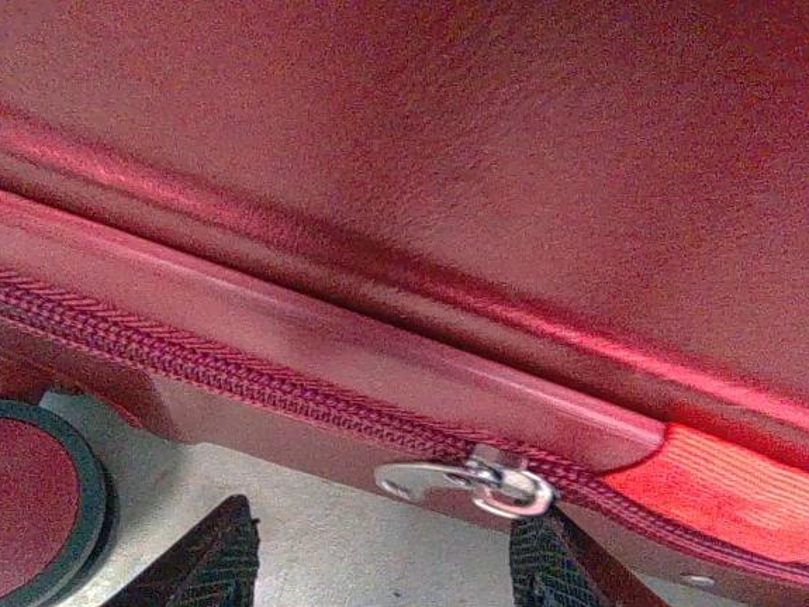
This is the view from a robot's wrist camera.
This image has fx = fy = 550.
I need to move sideways to line up with the luggage near (x=336, y=242), and the move is 0.6 cm left.
The camera sees the luggage near (x=336, y=242) at a depth of 6.5 cm.
Measured in the wrist cam image, the luggage near (x=336, y=242)'s vertical distance from the end effector's aim line is 5.3 cm up.
